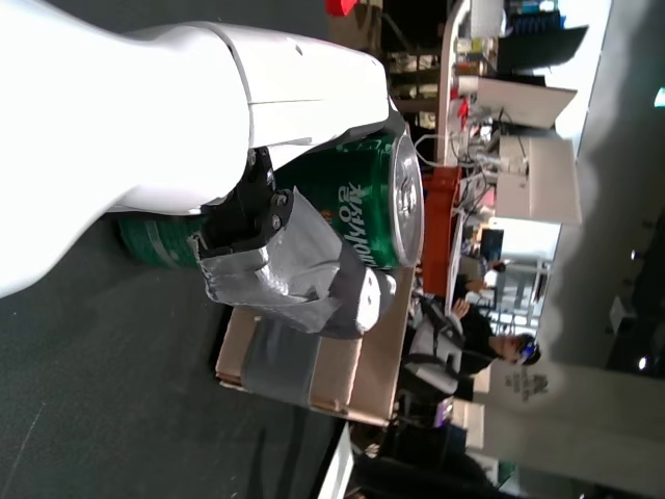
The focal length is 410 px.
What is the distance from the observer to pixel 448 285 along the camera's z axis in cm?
140.0

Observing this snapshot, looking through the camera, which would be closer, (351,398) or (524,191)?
(351,398)

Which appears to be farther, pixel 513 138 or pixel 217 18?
pixel 513 138

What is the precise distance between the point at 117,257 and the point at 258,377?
0.113 m

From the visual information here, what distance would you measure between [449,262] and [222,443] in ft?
3.830

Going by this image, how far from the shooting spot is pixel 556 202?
1582 millimetres

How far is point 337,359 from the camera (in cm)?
24.8

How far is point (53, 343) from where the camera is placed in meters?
0.167

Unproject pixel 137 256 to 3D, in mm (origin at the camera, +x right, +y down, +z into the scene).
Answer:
(-97, 3, 195)

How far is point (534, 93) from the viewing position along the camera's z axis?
1455 millimetres

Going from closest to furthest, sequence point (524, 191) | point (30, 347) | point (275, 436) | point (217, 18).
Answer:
point (30, 347) < point (217, 18) < point (275, 436) < point (524, 191)

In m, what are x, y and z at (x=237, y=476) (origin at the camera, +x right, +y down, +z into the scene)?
(-0.082, 0.178, 0.321)

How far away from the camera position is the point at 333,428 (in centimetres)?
54.7

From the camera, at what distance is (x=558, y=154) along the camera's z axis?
1.738 meters

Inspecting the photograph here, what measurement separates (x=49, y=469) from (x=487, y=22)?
7.714 ft

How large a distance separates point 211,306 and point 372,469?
548 millimetres

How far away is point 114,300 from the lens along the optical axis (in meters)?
0.193

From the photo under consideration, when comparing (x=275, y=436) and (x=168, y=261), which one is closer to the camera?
(x=168, y=261)

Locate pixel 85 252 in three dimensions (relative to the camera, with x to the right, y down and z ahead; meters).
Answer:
(-0.110, 0.001, 0.175)

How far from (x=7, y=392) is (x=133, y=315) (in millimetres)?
60

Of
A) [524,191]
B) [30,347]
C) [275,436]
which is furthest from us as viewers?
[524,191]

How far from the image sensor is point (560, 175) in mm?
1665

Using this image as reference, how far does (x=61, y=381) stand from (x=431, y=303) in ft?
6.576
